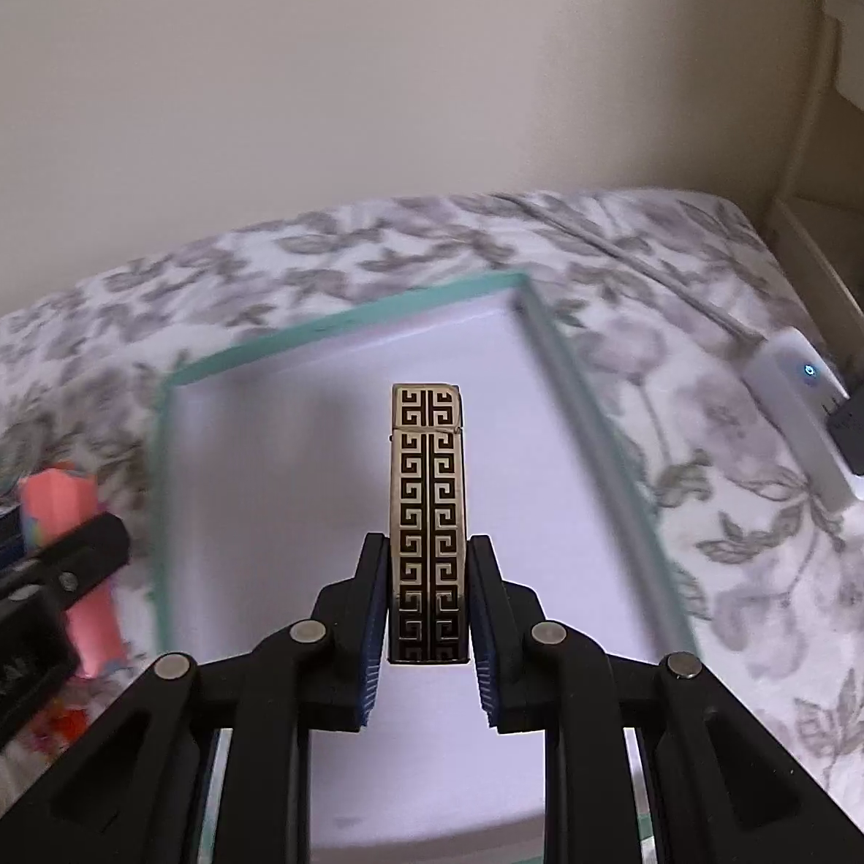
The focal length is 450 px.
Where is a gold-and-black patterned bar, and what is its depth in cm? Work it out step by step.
Position in the image: (427, 493)
Edges: (390, 523), (465, 523)
Size in the image = 465 - 390 = 75 px
True size: about 1.9 cm
Depth = focal length * true size / size in the image = 450 * 1.9 / 75 = 11.4 cm
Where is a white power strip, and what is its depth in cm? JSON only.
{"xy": [789, 380], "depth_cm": 19.6}
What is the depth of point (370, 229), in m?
0.33
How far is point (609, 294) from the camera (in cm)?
27.1
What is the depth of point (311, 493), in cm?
22.7
